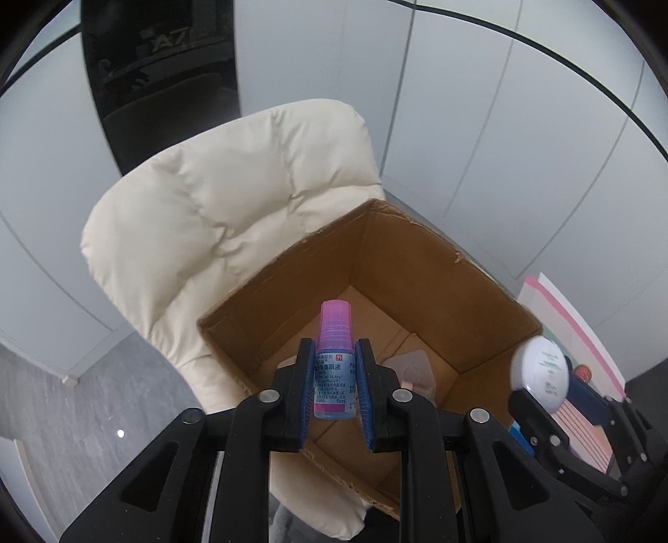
**For the open cardboard box at pixel 417,267 and the compact at pixel 540,368, whose distance to the camera is larger? Reply in plain English.**
The open cardboard box sits farther back.

**Does the small blue eye-drop bottle at pixel 334,376 appear deeper in the image than the spot at 379,331?**
no

**Tell me how far it is between the compact at pixel 540,368 and the small blue eye-drop bottle at pixel 334,376. Reply in plain English.**
Roughly 13.1 cm in a straight line.

**For the spot at 322,92 and the spot at 368,307, whose distance to the camera is larger? Reply in plain English.**
The more distant is the spot at 322,92.

**How much distance separates the camera from the spot at 185,258? Reply in plain English.**
Roughly 29.9 cm from the viewpoint.

**The open cardboard box at pixel 417,267 is how far from the spot at 185,258? Reply in plain English.**
Straight line: 32.1 cm.

**How far is the spot at 381,265 from where the picture was taken? Reply in plain English.**
40.6 cm, roughly.

